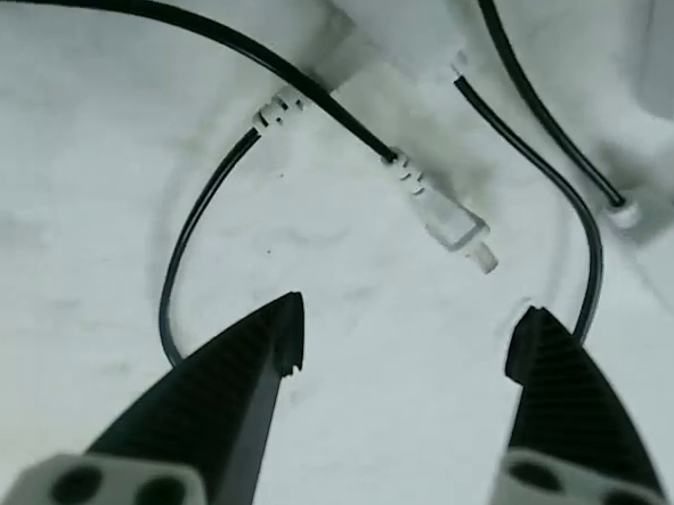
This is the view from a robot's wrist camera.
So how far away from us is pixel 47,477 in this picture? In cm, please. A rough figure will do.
The camera is 7cm from pixel 47,477.

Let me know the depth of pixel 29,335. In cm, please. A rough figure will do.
That's 19cm.

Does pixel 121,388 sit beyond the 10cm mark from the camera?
Yes

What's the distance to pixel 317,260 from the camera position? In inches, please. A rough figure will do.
Around 7in.

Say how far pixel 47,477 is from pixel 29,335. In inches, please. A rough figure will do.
It comes to 5in.

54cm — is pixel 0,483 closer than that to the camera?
Yes

